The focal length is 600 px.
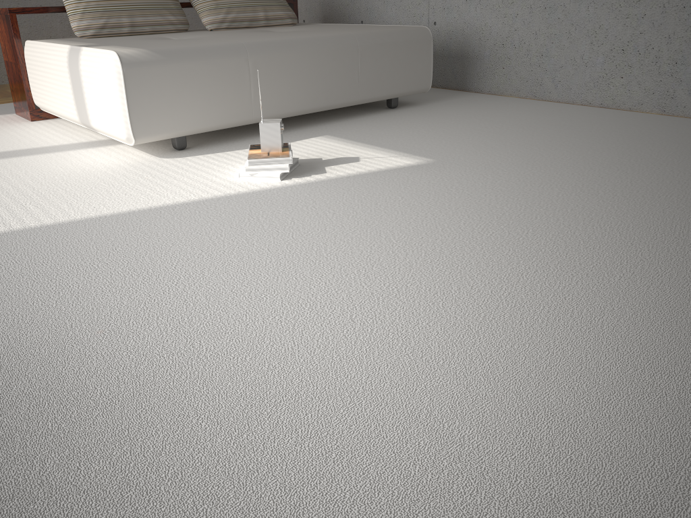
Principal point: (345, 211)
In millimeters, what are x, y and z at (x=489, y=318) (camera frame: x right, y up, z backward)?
(341, -253, -1413)

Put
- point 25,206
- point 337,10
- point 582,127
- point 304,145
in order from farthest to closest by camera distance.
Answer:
1. point 337,10
2. point 582,127
3. point 304,145
4. point 25,206

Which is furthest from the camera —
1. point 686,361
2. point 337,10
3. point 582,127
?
point 337,10

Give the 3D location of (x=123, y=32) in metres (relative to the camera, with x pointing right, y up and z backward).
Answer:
(-1.45, 1.17, -3.89)

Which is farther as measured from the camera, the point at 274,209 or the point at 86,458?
the point at 274,209

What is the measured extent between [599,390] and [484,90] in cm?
365

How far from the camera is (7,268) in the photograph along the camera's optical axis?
1759 mm

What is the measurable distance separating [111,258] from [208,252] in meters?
0.29

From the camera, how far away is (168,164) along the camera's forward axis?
2.83 meters

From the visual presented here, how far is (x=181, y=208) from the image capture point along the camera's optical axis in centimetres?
222

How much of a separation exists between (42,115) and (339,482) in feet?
12.5

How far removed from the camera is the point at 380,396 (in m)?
1.15

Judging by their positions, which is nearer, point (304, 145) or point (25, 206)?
point (25, 206)

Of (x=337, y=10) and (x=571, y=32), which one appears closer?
(x=571, y=32)

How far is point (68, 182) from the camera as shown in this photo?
2.59 m

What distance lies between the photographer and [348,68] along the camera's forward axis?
357 centimetres

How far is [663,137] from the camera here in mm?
3039

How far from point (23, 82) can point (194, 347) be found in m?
3.30

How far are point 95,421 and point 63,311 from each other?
0.49 metres

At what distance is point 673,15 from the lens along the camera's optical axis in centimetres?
342

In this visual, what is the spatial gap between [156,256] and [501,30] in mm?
3332

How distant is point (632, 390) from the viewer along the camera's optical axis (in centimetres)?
114

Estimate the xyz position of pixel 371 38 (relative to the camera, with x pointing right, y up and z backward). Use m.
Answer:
(0.16, 1.06, -3.65)
